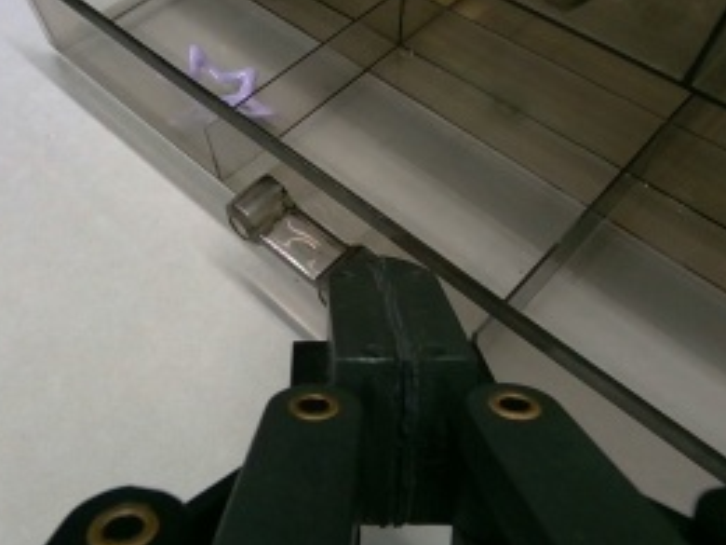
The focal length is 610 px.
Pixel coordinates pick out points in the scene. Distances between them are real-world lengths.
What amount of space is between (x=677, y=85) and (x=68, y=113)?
0.146 meters

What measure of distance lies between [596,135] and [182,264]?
94 millimetres

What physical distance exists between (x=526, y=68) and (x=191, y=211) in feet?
0.271

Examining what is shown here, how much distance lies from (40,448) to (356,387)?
0.245ft

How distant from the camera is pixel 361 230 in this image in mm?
99

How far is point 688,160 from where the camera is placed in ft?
0.390

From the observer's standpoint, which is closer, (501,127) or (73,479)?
(73,479)

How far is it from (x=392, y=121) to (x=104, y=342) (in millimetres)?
88

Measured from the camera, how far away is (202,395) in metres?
0.119

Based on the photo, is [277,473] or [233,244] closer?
[277,473]

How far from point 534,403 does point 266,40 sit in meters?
0.142

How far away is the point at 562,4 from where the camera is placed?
10.4 cm

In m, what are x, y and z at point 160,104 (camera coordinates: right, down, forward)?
(-0.051, -0.042, 0.149)

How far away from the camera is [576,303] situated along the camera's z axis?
130mm

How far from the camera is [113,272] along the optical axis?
13.4 cm

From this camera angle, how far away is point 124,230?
140 mm

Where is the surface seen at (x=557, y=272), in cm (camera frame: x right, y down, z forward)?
(4.2, 0.0, 13.4)

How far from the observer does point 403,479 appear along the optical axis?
0.076 metres

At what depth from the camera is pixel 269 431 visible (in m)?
0.065

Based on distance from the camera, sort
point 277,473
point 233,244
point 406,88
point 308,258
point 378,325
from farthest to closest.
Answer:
point 406,88
point 233,244
point 308,258
point 378,325
point 277,473

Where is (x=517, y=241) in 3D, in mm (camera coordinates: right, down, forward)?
(34, -7, 138)

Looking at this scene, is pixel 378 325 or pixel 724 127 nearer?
pixel 378 325

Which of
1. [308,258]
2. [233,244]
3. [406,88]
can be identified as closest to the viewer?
[308,258]
